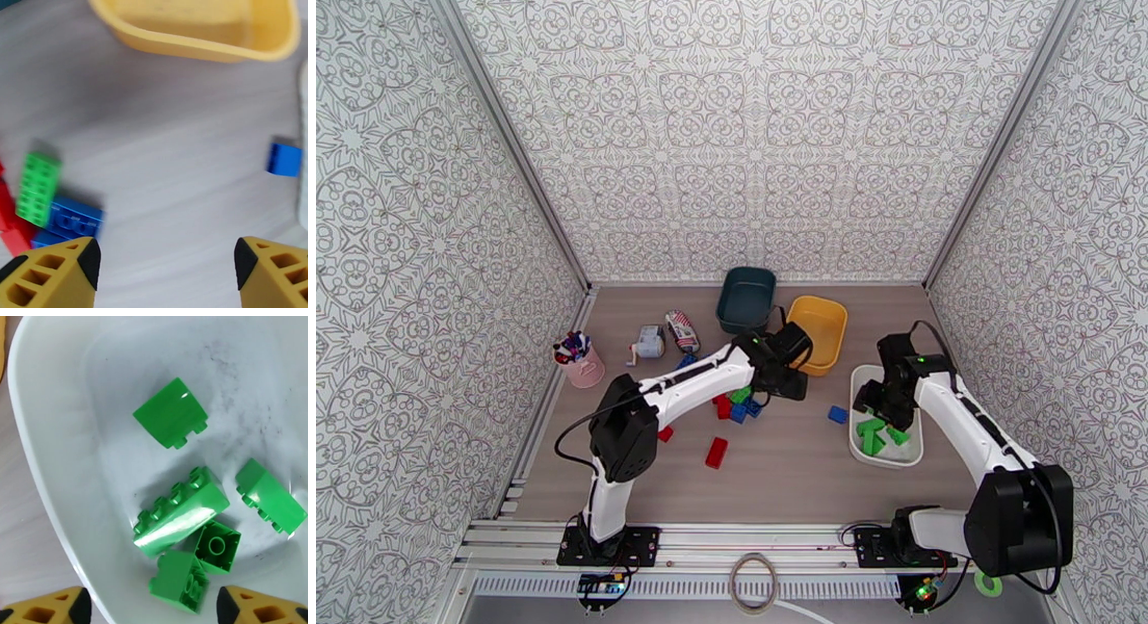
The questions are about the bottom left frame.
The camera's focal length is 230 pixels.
What distance is the white tray located at (50, 480) from the robot's fingertips? Answer: Approximately 77 mm.
